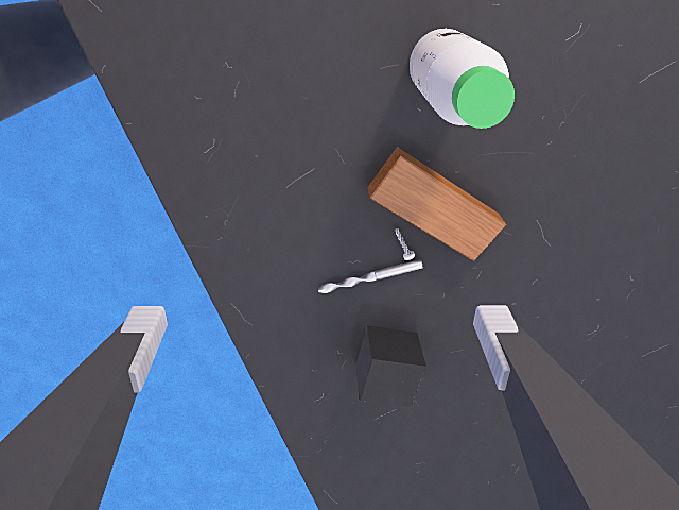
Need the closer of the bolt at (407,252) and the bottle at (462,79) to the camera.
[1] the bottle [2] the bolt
[1]

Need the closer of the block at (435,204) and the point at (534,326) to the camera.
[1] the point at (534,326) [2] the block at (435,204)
[2]

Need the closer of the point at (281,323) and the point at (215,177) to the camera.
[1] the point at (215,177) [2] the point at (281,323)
[1]

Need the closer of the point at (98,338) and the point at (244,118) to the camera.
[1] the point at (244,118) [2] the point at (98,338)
[1]

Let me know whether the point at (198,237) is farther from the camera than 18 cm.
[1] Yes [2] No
[1]

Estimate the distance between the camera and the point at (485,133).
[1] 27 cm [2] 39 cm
[2]

